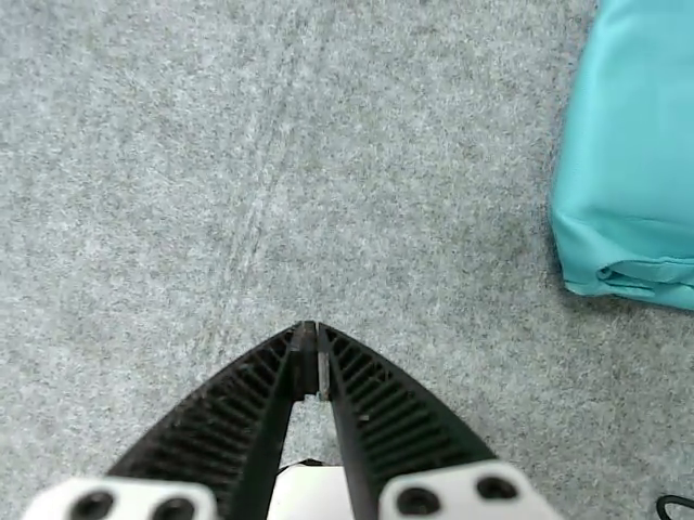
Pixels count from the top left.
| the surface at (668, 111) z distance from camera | 9 inches. |
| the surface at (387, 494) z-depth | 3 inches. |
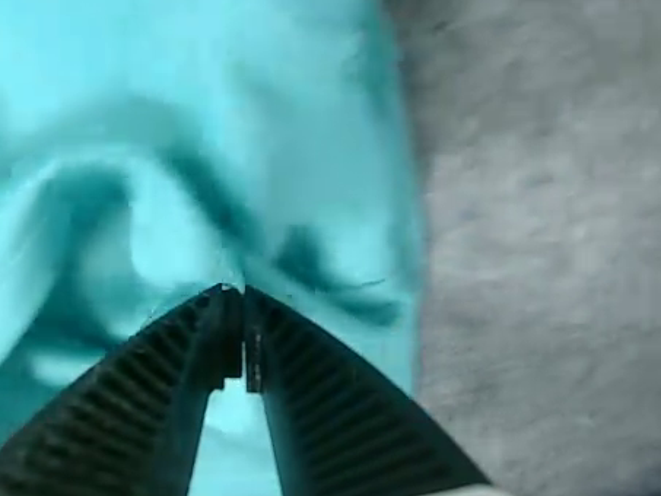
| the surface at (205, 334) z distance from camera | 5 inches. |
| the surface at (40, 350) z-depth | 6 inches. |
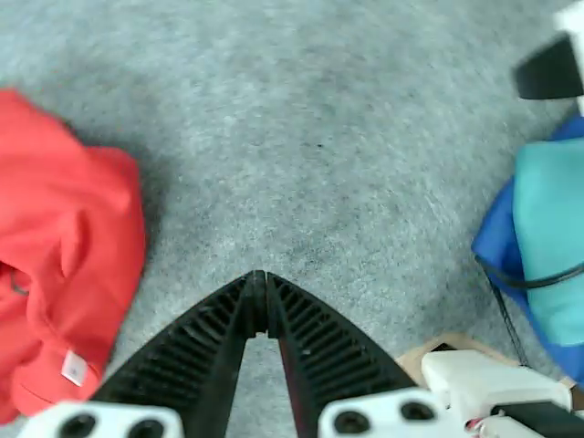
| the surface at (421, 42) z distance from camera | 13 inches. |
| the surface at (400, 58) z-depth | 13 inches. |
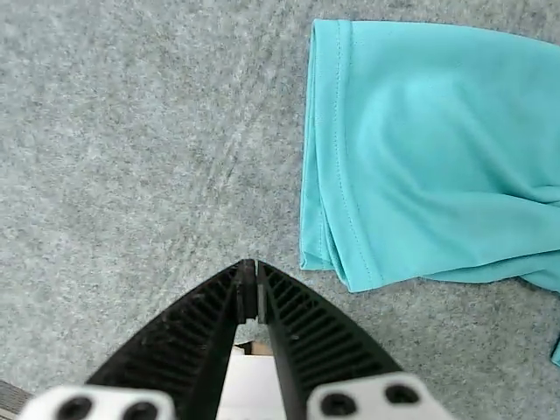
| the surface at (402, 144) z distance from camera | 9 inches. |
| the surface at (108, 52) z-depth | 9 inches. |
